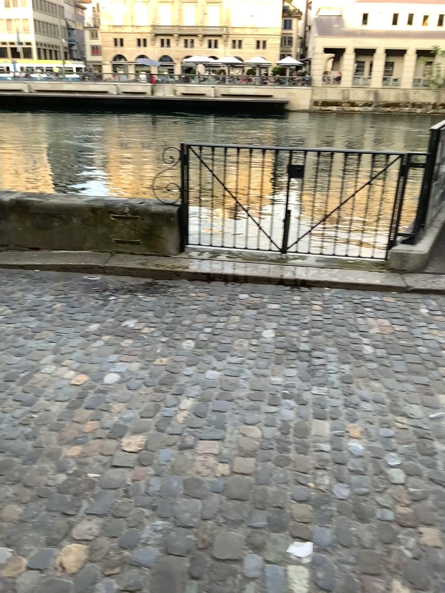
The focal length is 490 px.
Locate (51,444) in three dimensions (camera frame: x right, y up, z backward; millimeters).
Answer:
(-787, -685, -2258)

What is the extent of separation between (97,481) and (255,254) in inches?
122

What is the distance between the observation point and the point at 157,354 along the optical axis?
3.11 metres

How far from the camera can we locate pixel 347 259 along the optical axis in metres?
4.73

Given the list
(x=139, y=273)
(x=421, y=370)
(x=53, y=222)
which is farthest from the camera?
(x=53, y=222)

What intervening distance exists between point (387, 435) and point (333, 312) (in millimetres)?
1503

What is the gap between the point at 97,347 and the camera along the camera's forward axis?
3184mm

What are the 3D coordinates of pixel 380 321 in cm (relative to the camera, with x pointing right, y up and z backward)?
(114, -20, -359)

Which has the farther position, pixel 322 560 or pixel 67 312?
pixel 67 312

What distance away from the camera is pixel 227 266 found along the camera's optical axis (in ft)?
15.1

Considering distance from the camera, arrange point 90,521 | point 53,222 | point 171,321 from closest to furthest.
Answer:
point 90,521 → point 171,321 → point 53,222

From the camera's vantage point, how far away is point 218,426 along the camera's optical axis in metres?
2.40

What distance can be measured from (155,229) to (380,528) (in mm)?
3517

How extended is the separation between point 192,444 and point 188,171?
3150mm

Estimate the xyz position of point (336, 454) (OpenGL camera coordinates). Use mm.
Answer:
(505, -714, -2217)

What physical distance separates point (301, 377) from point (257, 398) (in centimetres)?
35

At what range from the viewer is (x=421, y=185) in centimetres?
441

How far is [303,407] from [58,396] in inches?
51.2

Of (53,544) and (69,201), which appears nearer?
(53,544)

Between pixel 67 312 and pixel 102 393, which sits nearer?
pixel 102 393

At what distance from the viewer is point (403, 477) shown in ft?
6.82

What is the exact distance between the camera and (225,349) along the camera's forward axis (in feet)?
10.4

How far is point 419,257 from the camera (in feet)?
14.7
